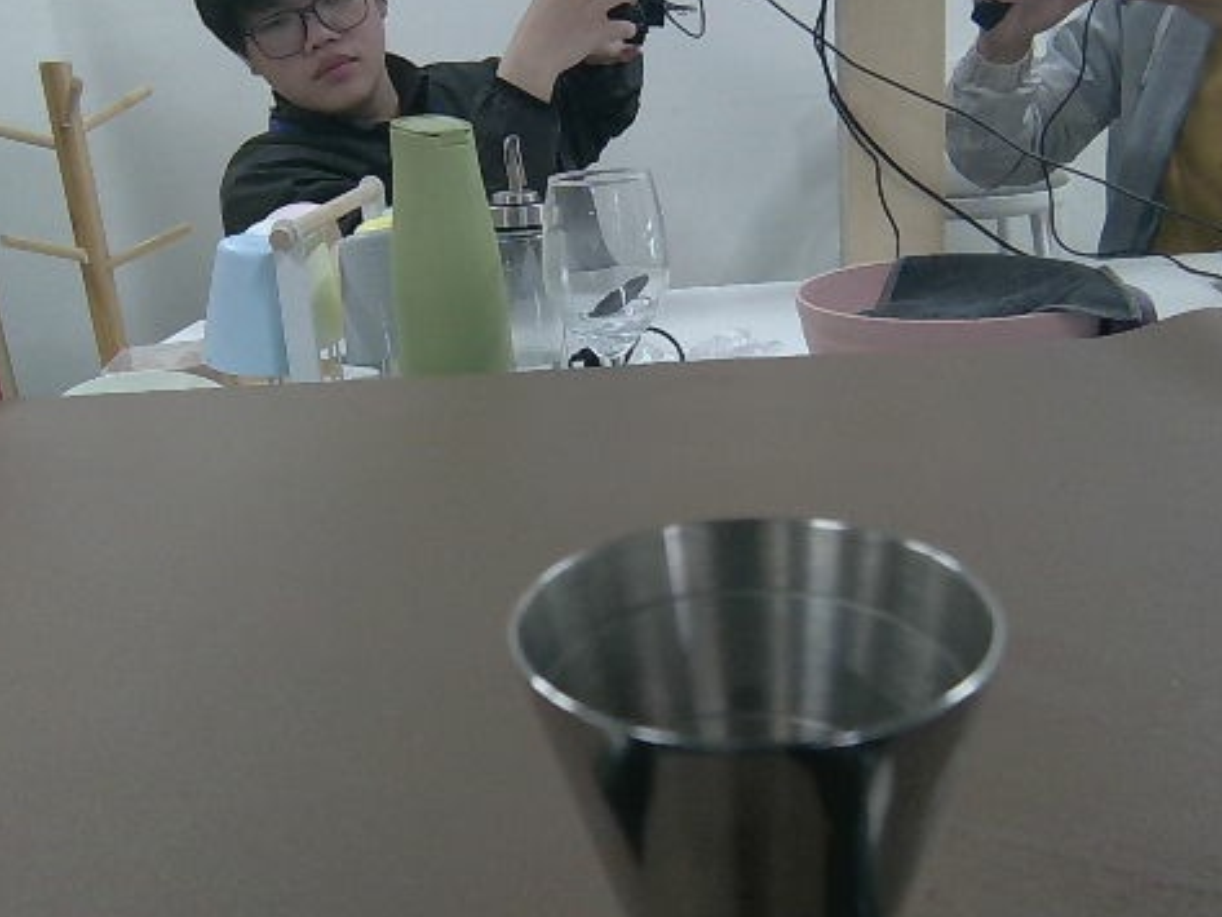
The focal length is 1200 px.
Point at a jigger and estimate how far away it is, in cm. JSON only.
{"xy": [755, 685], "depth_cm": 14.0}
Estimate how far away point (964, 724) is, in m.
0.112
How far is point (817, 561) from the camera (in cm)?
13.6
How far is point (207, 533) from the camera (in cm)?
46.6
